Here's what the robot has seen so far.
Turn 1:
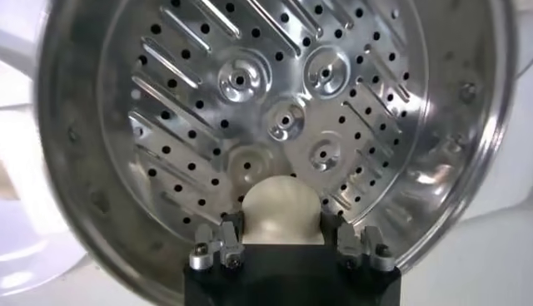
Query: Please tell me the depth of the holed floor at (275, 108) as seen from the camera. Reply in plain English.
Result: That's 22.8cm.
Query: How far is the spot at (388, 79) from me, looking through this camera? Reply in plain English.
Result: The depth is 24.4cm.
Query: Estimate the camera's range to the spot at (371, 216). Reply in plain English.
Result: The spot at (371, 216) sits about 28.2cm away.
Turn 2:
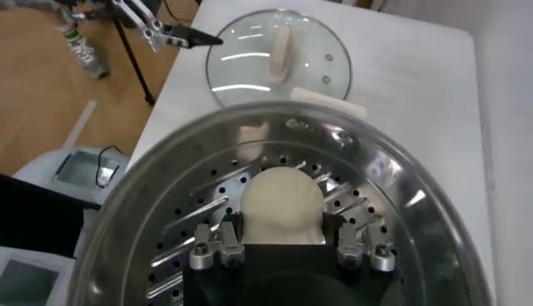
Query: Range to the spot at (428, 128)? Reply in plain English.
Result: Its depth is about 49.3cm.
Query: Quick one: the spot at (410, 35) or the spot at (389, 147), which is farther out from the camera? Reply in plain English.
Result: The spot at (410, 35) is further away.
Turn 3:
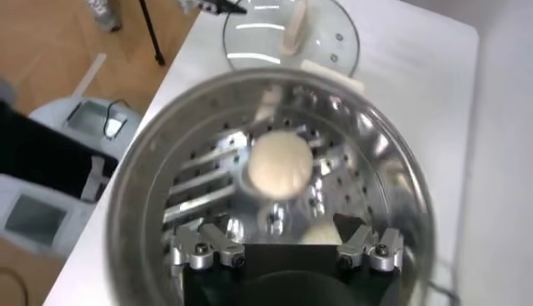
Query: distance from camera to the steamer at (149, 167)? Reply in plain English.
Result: Roughly 28.4cm from the viewpoint.
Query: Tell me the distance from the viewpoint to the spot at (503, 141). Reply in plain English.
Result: Approximately 45.8cm.
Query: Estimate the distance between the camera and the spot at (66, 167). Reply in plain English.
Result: Close to 82.1cm.
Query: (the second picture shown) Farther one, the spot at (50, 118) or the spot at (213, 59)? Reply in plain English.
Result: The spot at (50, 118) is farther.
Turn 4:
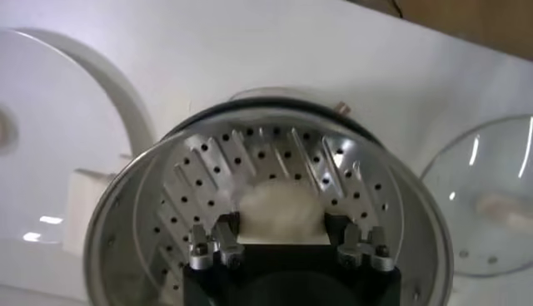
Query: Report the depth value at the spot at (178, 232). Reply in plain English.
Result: I'd estimate 28.8cm.
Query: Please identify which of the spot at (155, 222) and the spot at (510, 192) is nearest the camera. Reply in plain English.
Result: Pretty sure it's the spot at (155, 222).
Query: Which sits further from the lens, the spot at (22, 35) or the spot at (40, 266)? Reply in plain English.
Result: The spot at (40, 266).
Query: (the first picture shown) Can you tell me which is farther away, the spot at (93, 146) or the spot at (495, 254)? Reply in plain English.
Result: I think the spot at (495, 254).
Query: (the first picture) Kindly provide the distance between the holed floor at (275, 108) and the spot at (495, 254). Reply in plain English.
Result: It's about 52.4cm.
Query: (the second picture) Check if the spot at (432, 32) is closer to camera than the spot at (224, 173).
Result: no
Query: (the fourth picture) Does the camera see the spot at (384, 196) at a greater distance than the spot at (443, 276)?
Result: yes
